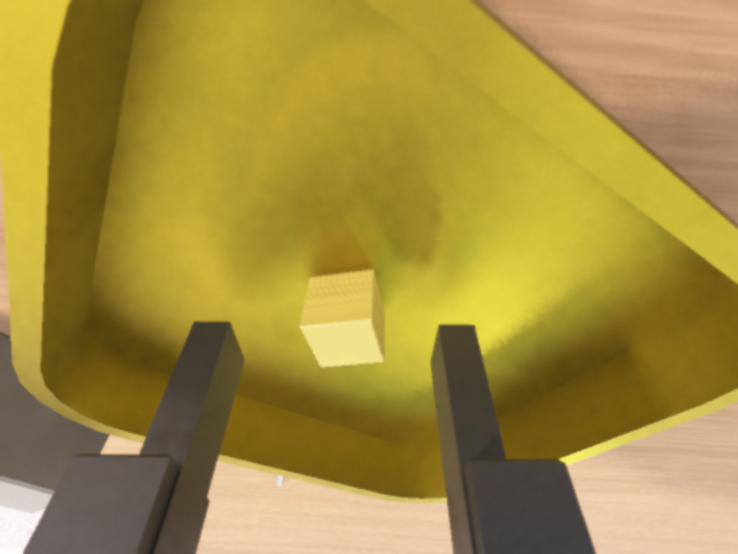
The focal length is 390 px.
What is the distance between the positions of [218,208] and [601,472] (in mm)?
275

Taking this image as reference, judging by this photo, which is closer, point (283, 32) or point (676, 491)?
point (283, 32)

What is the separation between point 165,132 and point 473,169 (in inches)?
3.07

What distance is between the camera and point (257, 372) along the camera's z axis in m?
0.172

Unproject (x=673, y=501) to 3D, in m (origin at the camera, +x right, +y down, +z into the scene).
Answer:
(0.220, 0.162, 0.280)

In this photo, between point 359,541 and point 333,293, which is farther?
point 359,541

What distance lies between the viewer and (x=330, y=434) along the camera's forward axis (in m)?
0.200

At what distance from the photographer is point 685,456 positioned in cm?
22.6

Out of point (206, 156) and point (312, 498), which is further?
point (312, 498)

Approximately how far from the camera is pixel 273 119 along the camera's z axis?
0.304ft

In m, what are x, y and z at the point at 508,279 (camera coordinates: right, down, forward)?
(0.046, 0.001, 0.127)

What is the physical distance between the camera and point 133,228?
11.7 cm

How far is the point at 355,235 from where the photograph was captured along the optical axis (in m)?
0.117

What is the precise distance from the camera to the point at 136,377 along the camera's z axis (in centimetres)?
16.6

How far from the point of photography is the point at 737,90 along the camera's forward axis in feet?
0.288

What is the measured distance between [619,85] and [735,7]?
0.072ft

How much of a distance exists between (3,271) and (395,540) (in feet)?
1.294
